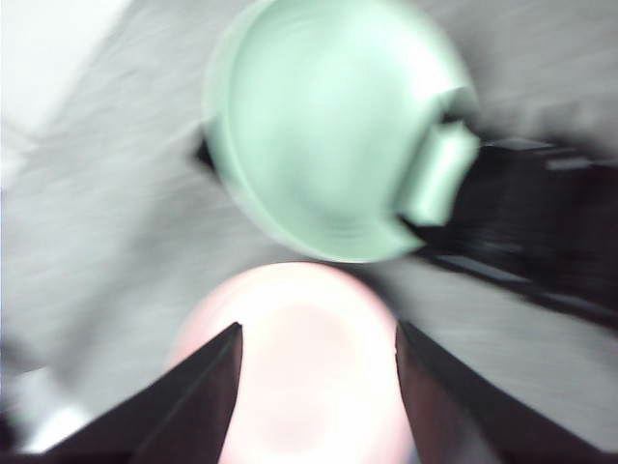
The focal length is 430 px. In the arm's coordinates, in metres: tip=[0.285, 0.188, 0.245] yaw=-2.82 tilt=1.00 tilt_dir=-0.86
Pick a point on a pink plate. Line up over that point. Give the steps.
Pink plate: at (300, 359)
Where the gripper would land: (483, 419)
Error right in the image: about -0.134 m
Error up in the image: about 0.051 m
Image right, in the arm's axes = (cos(yaw), sin(yaw)) = (cos(-2.82), sin(-2.82)) = (-0.949, -0.316)
Image up, in the arm's axes = (-sin(yaw), cos(yaw)) = (0.316, -0.949)
Move = error right * image right + error up * image up = -0.134 * (-0.949, -0.316) + 0.051 * (0.316, -0.949) = (0.143, -0.006) m
Target = tip + move = (0.285, 0.188) + (0.143, -0.006) = (0.428, 0.182) m
Distance to move = sqrt(0.143^2 + (-0.006)^2) = 0.143 m
Lined up before the move (within 0.02 m)? 0.143 >= 0.02, so no
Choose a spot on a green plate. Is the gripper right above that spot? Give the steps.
Green plate: at (338, 127)
Where the gripper would land: (483, 419)
Error right in the image: about -0.052 m
Error up in the image: about 0.199 m
Image right, in the arm's axes = (cos(yaw), sin(yaw)) = (cos(-2.82), sin(-2.82)) = (-0.949, -0.316)
Image up, in the arm's axes = (-sin(yaw), cos(yaw)) = (0.316, -0.949)
Move = error right * image right + error up * image up = -0.052 * (-0.949, -0.316) + 0.199 * (0.316, -0.949) = (0.112, -0.172) m
Target = tip + move = (0.285, 0.188) + (0.112, -0.172) = (0.397, 0.016) m
Distance to move = sqrt(0.112^2 + (-0.172)^2) = 0.205 m
Lined up (within 0.02 m)? 0.205 >= 0.02, so no
